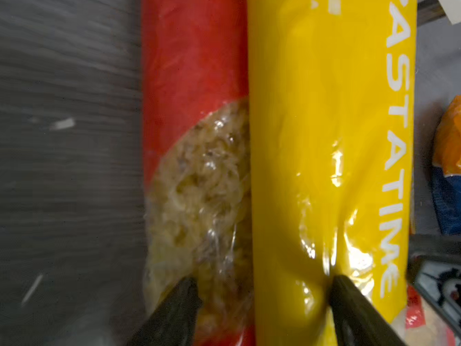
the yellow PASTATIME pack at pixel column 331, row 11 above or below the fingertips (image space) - above
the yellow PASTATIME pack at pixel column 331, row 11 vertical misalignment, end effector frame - up by 0.094 m
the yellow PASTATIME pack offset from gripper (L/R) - right by 0.024 m
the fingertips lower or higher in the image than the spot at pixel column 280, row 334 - higher
